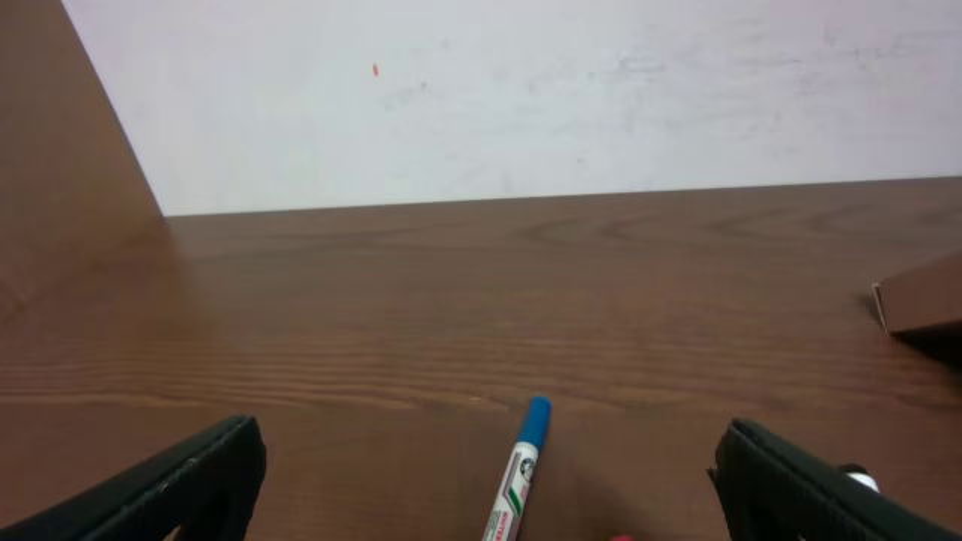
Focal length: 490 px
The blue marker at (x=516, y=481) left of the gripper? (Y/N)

N

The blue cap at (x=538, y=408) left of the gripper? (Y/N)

N

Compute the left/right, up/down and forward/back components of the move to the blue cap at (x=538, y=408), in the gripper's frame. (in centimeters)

right by 3.4, down by 14.0, forward by 16.7

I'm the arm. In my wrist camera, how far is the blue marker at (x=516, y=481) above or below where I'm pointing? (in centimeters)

down by 14.2

